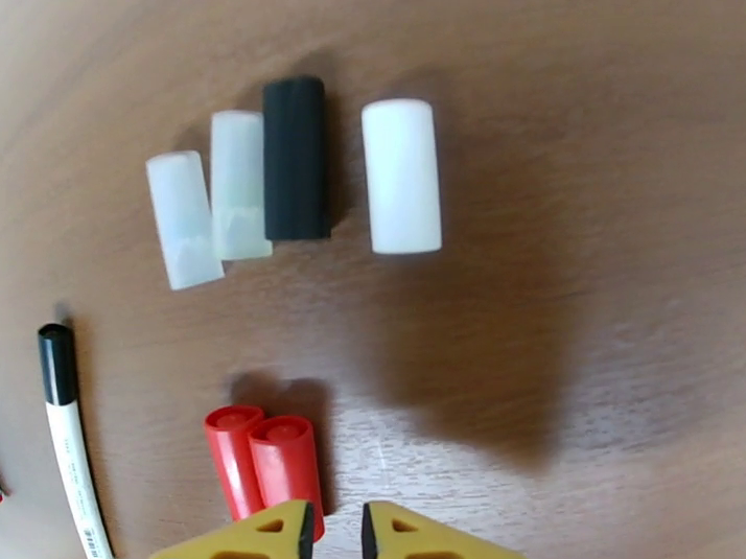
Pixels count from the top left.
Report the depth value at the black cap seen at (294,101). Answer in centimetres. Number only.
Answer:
9.4
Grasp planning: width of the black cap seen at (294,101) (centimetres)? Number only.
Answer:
1.4
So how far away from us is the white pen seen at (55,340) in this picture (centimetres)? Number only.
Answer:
14.3
